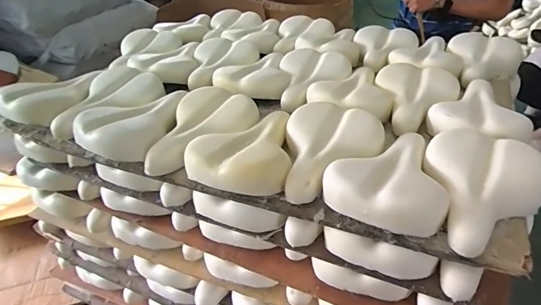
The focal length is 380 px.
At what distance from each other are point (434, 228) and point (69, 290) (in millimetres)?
1152

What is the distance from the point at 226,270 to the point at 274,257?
110 millimetres

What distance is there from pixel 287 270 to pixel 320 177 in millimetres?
220

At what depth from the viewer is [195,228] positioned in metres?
0.825

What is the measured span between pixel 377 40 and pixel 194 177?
2.494ft

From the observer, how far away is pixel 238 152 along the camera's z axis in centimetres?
65.3

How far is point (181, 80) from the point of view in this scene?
3.329ft

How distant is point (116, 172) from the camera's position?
2.563 feet

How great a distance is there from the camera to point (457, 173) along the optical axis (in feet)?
1.924

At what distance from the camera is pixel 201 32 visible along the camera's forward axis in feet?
4.240

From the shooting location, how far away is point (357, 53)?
3.524 feet

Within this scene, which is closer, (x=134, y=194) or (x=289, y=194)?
(x=289, y=194)

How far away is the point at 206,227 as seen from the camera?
797mm

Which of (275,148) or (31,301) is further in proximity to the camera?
(31,301)

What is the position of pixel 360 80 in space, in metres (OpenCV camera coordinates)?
(0.218, -0.174, 0.891)

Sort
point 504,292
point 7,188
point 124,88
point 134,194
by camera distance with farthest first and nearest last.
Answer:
point 7,188, point 124,88, point 134,194, point 504,292

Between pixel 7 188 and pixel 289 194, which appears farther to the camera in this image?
pixel 7 188

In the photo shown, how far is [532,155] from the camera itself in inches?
23.53

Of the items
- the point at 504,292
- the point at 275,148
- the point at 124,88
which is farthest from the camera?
the point at 124,88

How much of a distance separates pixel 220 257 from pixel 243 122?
0.283 m

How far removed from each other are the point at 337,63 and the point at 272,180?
0.488m

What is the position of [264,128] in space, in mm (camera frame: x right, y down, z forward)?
(-12, -48, 749)

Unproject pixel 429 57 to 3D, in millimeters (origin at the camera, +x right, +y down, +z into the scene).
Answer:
(416, -248, 947)
